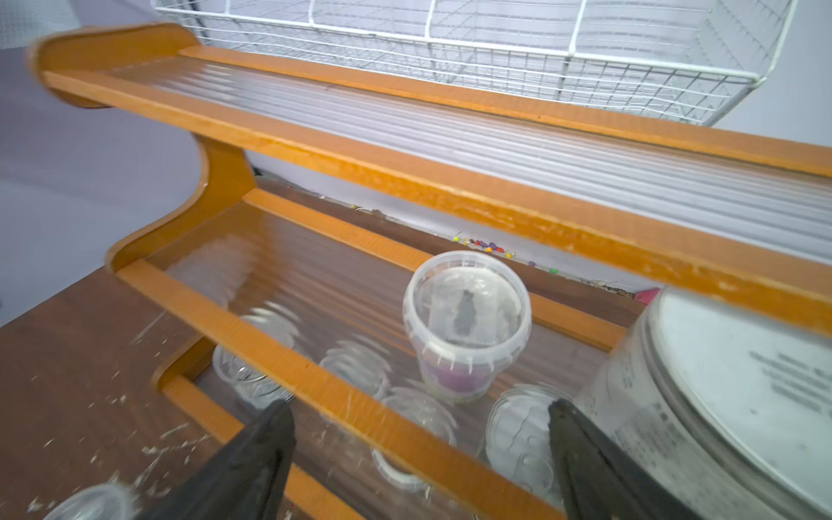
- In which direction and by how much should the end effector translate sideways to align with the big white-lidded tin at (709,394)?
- That's 89 millimetres right.
